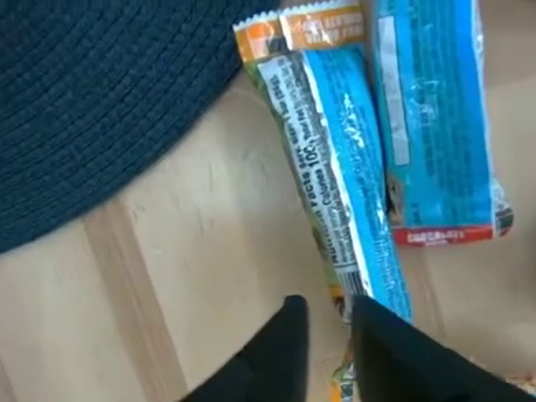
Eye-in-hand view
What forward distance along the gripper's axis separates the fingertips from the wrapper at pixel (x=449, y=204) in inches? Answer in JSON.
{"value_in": 1.6}
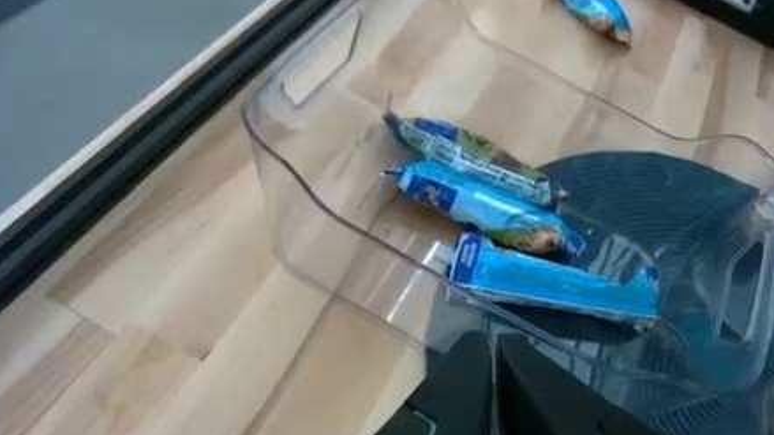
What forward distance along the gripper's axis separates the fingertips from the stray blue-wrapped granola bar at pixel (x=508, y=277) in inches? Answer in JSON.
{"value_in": 8.2}
